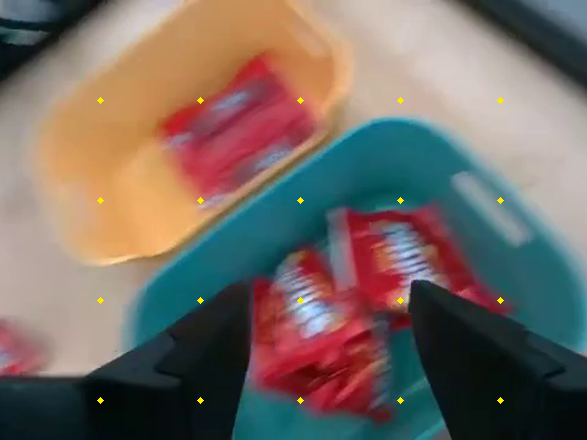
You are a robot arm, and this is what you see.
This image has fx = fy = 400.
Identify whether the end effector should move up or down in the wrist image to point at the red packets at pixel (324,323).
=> down
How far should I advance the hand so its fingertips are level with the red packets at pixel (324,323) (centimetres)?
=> about 8.4 cm
